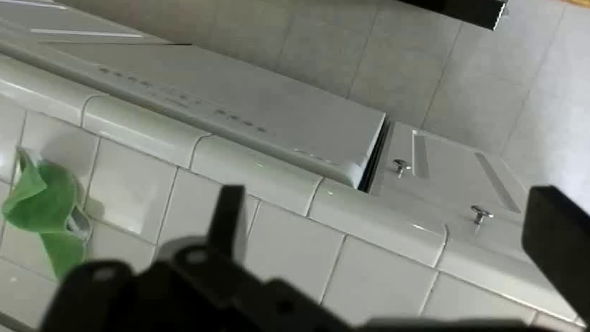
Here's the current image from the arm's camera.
<question>What's the depth to pixel (139, 179) (centimetres)?</question>
<answer>Somewhere near 66.4 centimetres.</answer>
<question>What's the z-distance of pixel (462, 222) from the camera (centimetres)?</question>
<answer>Roughly 66.8 centimetres from the viewpoint.</answer>
<question>Looking at this photo, what's the depth of pixel (300, 77) (centimetres)?</question>
<answer>154.7 centimetres from the camera.</answer>
<question>How far off is pixel (120, 67) from whoever took this picture (centimetres)?</question>
<answer>86.5 centimetres.</answer>
<question>What is the distance between pixel (300, 77) and pixel (46, 158), measured point to point (centimetres)?</question>
<answer>Roughly 96.0 centimetres in a straight line.</answer>
<question>Am I right that pixel (392, 13) is closer to the camera than pixel (46, 158), or not?</question>
<answer>no</answer>
<question>So how far is pixel (139, 179) from pixel (359, 5) (centimetres)?</question>
<answer>roughly 100.9 centimetres</answer>
